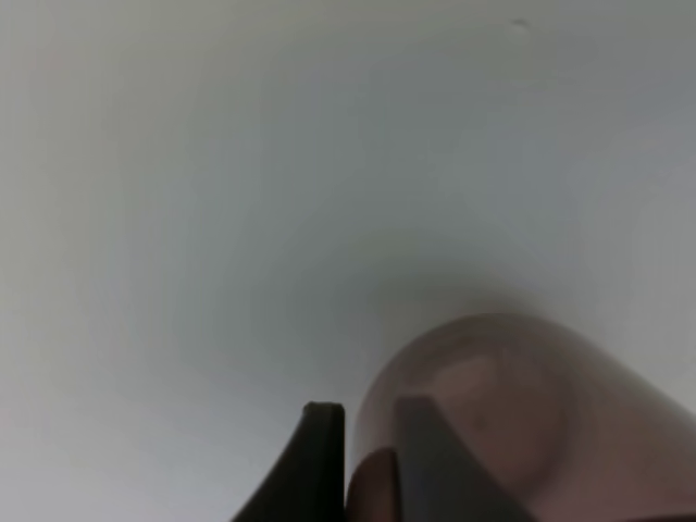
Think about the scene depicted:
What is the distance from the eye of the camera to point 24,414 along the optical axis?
124 millimetres

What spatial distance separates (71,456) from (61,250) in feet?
0.128

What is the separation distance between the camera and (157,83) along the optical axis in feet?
0.389

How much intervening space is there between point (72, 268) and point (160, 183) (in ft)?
0.074

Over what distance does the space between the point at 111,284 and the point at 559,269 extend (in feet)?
0.277

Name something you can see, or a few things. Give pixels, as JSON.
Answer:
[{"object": "translucent pinkish cup", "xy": [533, 413]}]

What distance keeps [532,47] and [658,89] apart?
2.5cm

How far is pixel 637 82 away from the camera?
12.4 centimetres

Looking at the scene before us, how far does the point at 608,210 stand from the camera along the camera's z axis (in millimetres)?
127

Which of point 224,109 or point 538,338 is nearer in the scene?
point 224,109

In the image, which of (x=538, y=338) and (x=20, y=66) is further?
(x=538, y=338)

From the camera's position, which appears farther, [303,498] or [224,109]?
[224,109]

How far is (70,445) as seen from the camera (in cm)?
12.6

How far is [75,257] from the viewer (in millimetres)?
121

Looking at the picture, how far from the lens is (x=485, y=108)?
12.4cm

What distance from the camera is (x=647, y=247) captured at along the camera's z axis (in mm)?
128

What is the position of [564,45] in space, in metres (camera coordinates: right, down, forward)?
(0.039, -0.040, 0.123)

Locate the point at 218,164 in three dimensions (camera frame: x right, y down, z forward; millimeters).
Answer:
(-25, -18, 121)
